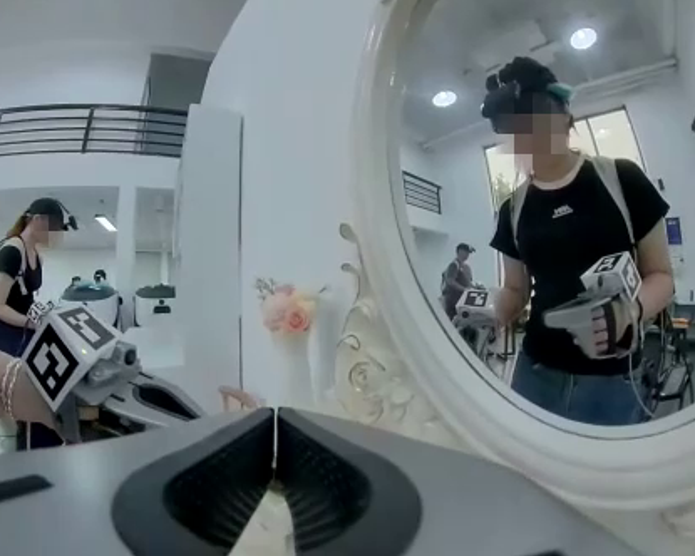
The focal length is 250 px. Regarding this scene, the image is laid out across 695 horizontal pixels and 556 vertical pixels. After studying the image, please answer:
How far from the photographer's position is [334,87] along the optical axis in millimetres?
428

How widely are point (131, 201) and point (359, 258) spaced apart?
3.356 m

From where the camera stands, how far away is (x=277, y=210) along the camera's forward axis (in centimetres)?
67.1

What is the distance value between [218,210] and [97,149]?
314.5 centimetres

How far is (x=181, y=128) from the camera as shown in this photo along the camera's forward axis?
9.079ft

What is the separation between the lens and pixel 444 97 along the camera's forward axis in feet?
1.047

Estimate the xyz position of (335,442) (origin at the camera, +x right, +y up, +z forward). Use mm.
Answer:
(-2, -53, 73)

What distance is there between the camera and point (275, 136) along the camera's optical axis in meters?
0.683

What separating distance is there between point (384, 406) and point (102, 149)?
13.232 ft

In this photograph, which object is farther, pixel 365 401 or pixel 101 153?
pixel 101 153

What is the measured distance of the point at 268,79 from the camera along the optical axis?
28.56 inches

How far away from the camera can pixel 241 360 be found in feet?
3.230

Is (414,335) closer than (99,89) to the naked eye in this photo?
Yes

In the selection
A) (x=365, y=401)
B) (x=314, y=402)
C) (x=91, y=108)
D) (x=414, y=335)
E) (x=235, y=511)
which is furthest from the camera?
(x=91, y=108)

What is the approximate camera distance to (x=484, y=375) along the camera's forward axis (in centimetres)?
26.1

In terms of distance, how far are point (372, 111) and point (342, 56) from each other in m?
0.198

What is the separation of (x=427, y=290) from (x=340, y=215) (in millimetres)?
197

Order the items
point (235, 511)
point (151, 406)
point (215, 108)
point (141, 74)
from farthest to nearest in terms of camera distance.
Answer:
1. point (141, 74)
2. point (215, 108)
3. point (151, 406)
4. point (235, 511)

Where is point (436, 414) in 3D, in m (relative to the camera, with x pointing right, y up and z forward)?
(0.108, -0.154, 0.272)

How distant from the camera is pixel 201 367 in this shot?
874 millimetres

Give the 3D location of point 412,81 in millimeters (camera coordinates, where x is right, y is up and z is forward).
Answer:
(110, 288, 330)

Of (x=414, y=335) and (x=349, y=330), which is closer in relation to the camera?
(x=414, y=335)

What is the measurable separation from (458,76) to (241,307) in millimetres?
1001
